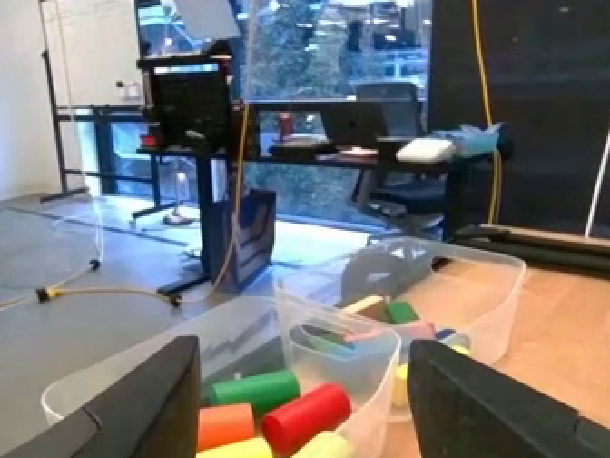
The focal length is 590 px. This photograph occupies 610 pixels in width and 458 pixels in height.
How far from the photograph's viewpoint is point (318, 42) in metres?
3.593

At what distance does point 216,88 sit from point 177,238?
1716 millimetres

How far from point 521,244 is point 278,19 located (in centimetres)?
318.3

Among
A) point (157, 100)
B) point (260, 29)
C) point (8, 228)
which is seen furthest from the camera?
point (8, 228)

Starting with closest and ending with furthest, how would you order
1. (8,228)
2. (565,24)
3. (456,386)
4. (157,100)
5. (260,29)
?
(456,386) < (157,100) < (565,24) < (260,29) < (8,228)

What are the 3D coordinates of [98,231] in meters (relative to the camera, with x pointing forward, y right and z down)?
(4.176, -1.516, 0.019)

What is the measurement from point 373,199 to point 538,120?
97.3 centimetres

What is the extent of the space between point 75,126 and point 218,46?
9.837 ft

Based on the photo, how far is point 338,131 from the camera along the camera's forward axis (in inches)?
100.70

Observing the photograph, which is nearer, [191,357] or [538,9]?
[191,357]

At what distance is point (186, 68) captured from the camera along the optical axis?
245.2 cm

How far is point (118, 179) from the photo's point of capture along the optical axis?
462.9cm

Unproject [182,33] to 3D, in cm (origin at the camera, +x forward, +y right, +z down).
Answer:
(383.3, -80.7, -126.6)

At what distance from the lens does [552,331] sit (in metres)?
0.579

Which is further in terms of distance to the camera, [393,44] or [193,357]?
[393,44]

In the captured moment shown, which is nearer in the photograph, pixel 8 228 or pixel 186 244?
pixel 186 244

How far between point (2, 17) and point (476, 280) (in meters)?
4.710

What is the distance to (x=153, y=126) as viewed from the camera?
8.554 feet

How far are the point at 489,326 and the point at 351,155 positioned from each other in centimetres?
178.3

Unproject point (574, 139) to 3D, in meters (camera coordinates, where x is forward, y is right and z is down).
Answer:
(2.901, 1.233, -0.410)

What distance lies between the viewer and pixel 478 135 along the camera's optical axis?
2.232 metres

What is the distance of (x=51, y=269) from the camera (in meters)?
3.377

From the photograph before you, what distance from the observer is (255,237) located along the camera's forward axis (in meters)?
3.164
